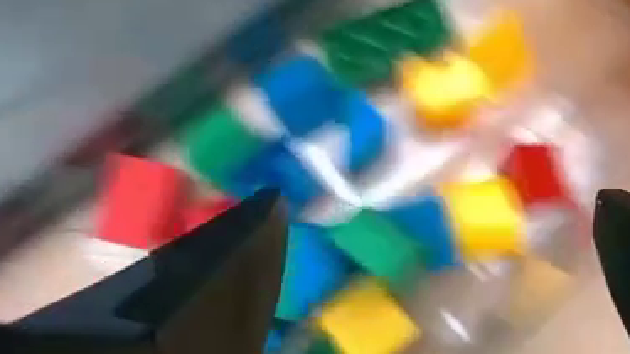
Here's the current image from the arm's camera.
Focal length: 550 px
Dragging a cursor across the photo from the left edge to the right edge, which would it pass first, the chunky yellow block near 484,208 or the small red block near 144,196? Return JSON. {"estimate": "the small red block"}
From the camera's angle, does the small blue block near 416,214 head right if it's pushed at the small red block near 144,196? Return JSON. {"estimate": "no"}
